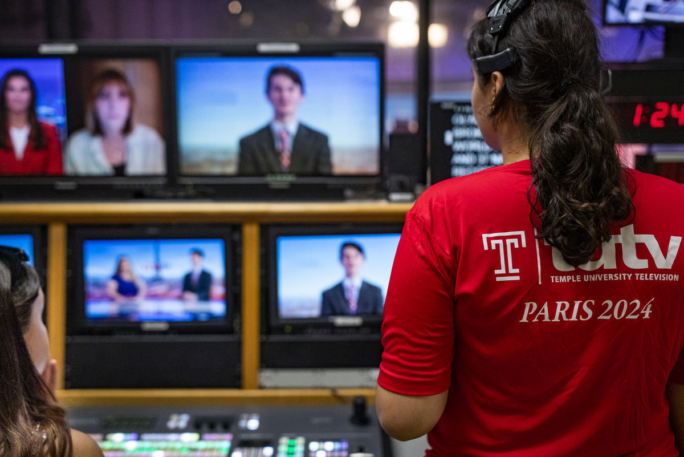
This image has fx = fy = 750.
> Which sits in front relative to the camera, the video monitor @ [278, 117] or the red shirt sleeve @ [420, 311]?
red shirt sleeve
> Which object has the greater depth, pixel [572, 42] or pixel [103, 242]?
pixel [103, 242]
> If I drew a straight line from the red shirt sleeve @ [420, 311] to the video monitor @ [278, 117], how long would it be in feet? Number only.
2.4
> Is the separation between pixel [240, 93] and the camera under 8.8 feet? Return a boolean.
True
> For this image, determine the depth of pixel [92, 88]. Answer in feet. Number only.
5.6
